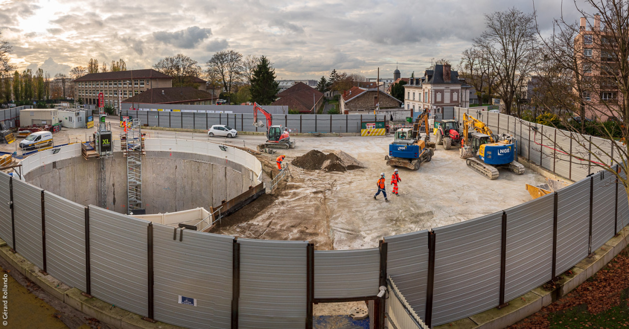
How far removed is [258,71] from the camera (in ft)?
259

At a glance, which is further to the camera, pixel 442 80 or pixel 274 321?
pixel 442 80

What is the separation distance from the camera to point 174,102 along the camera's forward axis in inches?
3066

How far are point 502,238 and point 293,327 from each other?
5.41 meters

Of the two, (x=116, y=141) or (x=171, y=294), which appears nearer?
(x=171, y=294)

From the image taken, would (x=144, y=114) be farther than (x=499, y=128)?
Yes

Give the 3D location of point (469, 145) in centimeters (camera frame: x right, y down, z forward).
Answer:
(1096, -135, 3278)

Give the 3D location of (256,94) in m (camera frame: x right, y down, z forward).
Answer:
(-10.04, -12.15, 79.75)

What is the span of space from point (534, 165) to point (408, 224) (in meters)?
14.0

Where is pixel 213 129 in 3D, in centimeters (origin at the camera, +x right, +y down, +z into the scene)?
(-970, -342, 4456)

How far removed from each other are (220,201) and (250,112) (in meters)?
31.5

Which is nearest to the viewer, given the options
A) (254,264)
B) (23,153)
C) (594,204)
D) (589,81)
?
(254,264)

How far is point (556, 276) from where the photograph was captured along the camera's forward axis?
12914 millimetres

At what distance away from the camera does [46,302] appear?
40.8 feet

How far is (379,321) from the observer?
997cm

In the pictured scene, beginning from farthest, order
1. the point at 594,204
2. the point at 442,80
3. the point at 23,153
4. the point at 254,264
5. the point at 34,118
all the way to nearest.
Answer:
the point at 442,80, the point at 34,118, the point at 23,153, the point at 594,204, the point at 254,264

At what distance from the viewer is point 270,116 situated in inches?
1620

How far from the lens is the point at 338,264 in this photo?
32.1 feet

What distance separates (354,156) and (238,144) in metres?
11.7

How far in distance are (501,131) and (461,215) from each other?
16.9 meters

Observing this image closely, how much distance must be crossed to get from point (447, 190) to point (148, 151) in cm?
2222

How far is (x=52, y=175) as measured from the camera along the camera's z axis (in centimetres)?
2997

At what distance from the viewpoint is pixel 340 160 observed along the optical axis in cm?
2962
